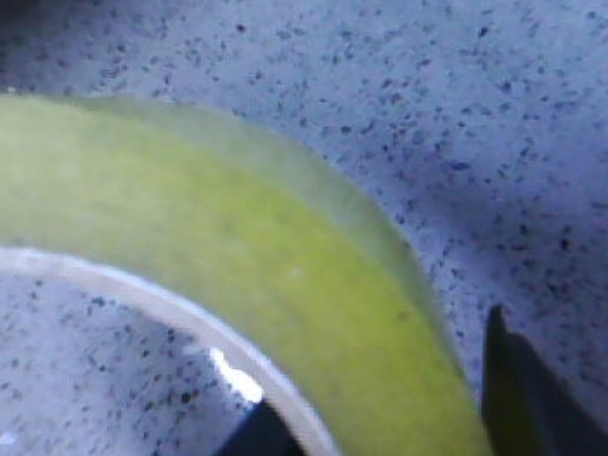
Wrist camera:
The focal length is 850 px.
Looking through the camera, the surface at (269,236) is about 85 mm away.
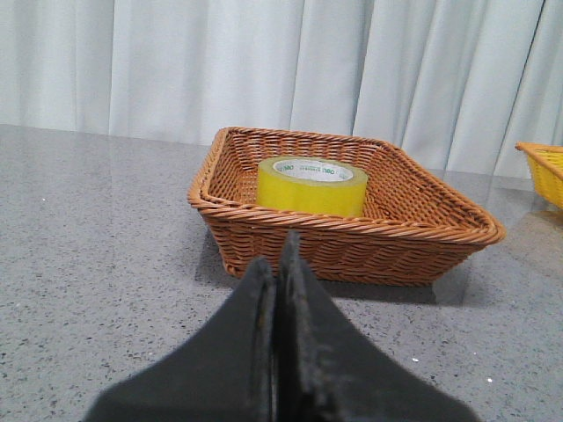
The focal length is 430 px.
Looking through the camera, the surface at (473,163) is about 822 mm away.
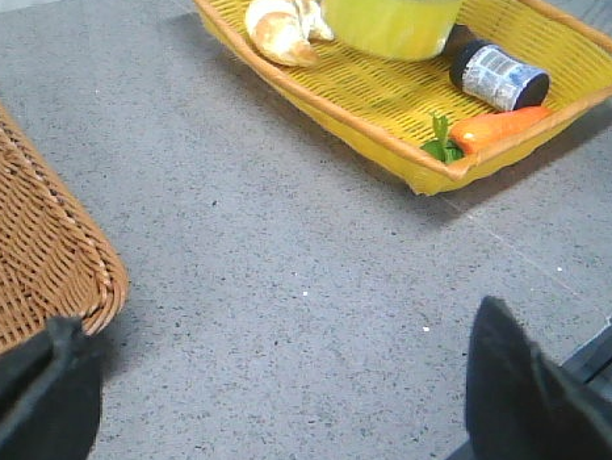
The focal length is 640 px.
Looking through the camera, the surface at (129,210) is about 471 mm away.
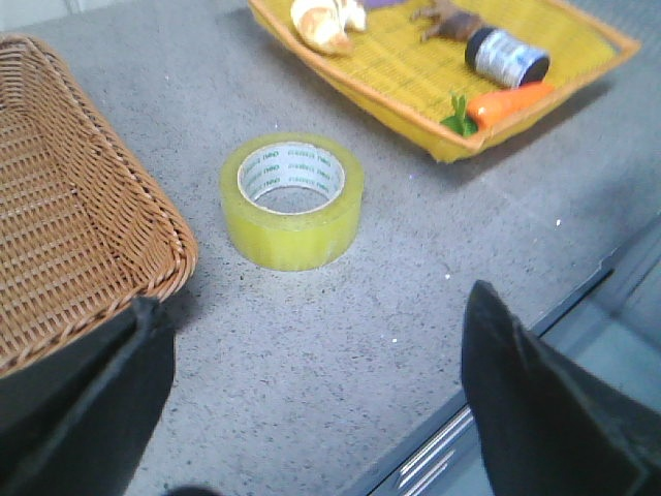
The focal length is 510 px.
Looking through the camera, the surface at (517,152) is about 490 mm away.
